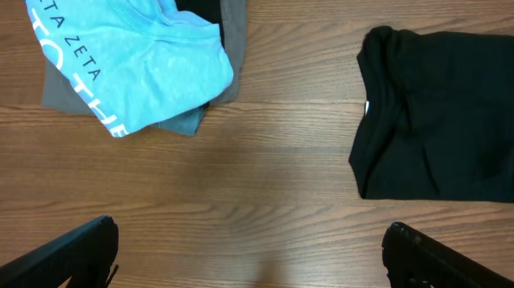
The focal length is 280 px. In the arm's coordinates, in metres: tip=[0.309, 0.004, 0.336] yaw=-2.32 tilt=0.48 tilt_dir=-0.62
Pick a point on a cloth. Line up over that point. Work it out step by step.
Cloth: at (142, 49)
Going straight down, the gripper lands at: (267, 159)
Gap right in the image ≈ -0.142 m
Gap up in the image ≈ 0.134 m
Image right, in the arm's axes = (cos(yaw), sin(yaw)) = (cos(-2.32), sin(-2.32)) = (-0.681, -0.732)
Image up, in the arm's axes = (-sin(yaw), cos(yaw)) = (0.732, -0.681)
Move = gap right × image right + gap up × image up = -0.142 × (-0.681, -0.732) + 0.134 × (0.732, -0.681) = (0.195, 0.013) m
Target = tip + move = (0.309, 0.004) + (0.195, 0.013) = (0.504, 0.017) m
Distance to move = √(0.195² + 0.013²) = 0.195 m
Lined up before moving (within 0.02 m)? 0.195 ≥ 0.02, so no
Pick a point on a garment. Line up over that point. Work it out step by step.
Garment: at (439, 150)
Going straight down, the gripper lands at: (267, 159)
Gap right in the image ≈ 0.251 m
Gap up in the image ≈ 0.018 m
Image right, in the arm's axes = (cos(yaw), sin(yaw)) = (cos(-2.32), sin(-2.32)) = (-0.681, -0.732)
Image up, in the arm's axes = (-sin(yaw), cos(yaw)) = (0.732, -0.681)
Move = gap right × image right + gap up × image up = 0.251 × (-0.681, -0.732) + 0.018 × (0.732, -0.681) = (-0.158, -0.196) m
Target = tip + move = (0.309, 0.004) + (-0.158, -0.196) = (0.151, -0.192) m
Distance to move = √((-0.158)² + (-0.196)²) = 0.252 m
Lined up before moving (within 0.02 m)? 0.252 ≥ 0.02, so no
